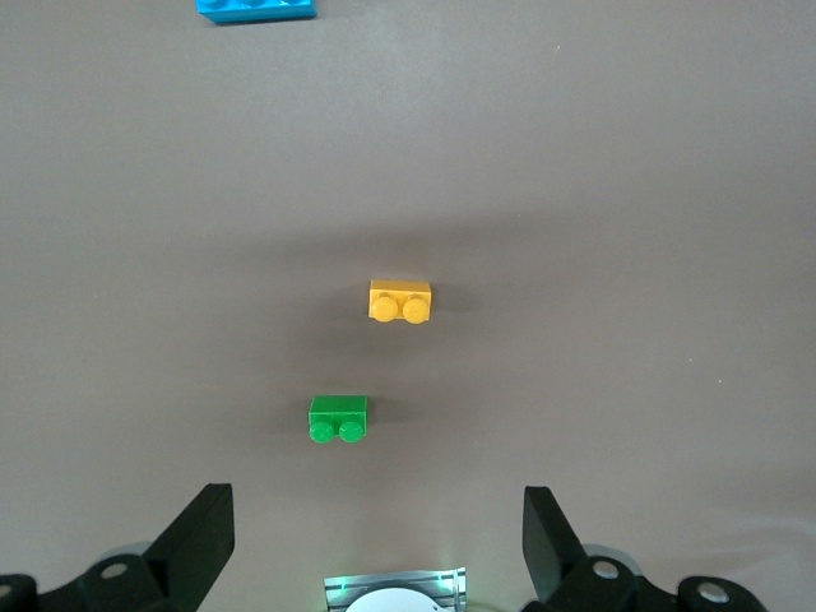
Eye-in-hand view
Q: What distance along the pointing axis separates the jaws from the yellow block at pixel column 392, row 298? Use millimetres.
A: 333
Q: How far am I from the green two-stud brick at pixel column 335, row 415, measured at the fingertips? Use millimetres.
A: 393
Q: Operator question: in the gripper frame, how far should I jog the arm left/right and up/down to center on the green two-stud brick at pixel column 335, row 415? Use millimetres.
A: left: 74 and down: 85
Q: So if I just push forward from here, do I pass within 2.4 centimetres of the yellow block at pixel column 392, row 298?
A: nope
